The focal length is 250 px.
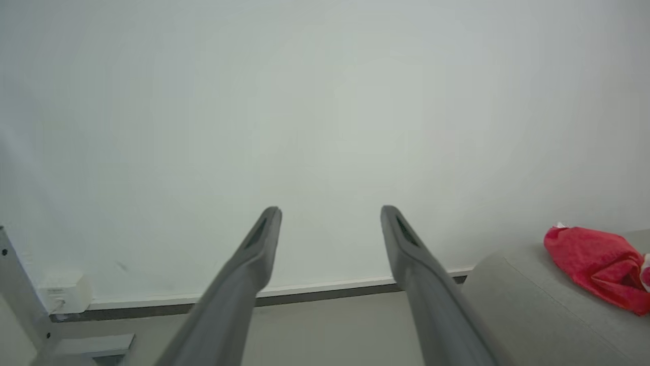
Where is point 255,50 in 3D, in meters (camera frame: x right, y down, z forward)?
(-0.144, -0.296, 0.502)

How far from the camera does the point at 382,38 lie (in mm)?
543

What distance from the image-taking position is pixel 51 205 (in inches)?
20.88

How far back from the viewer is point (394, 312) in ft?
2.624

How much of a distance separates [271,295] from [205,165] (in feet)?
1.416

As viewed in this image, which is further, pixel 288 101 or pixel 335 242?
pixel 335 242

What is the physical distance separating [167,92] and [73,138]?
0.730 ft

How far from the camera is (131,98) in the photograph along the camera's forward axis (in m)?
0.489

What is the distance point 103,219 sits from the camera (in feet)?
1.865

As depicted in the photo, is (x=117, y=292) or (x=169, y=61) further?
(x=117, y=292)

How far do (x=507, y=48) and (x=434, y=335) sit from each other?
0.810 metres

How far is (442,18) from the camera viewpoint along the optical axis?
549 mm

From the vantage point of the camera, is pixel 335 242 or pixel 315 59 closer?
pixel 315 59

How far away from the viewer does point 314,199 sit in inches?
26.26

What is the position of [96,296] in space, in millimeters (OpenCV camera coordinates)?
(-623, 277, 639)

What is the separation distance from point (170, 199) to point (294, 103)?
37.1cm

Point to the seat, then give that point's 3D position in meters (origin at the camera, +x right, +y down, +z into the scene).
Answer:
(538, 305), at (0.413, 0.218, 0.462)

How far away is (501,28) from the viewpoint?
23.06 inches
